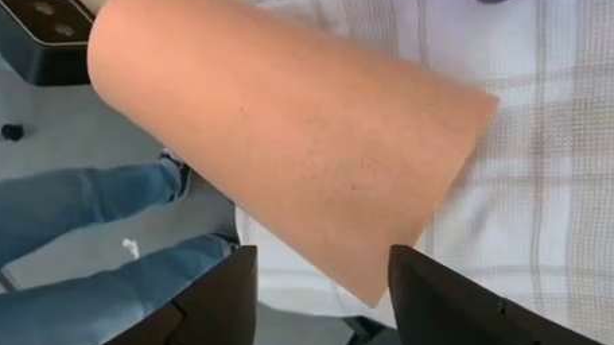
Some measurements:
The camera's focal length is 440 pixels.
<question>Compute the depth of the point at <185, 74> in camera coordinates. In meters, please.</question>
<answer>0.144</answer>
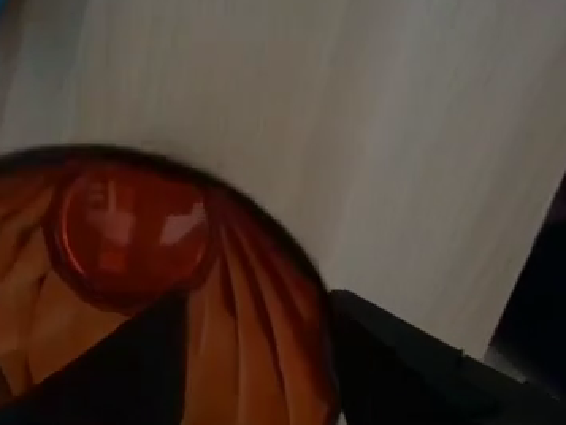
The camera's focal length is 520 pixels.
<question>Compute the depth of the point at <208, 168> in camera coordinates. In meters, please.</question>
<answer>0.195</answer>
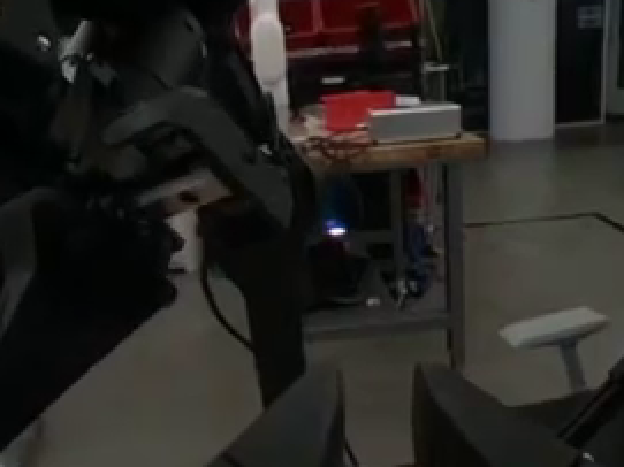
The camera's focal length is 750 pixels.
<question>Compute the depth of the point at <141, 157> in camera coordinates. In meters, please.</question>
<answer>0.237</answer>
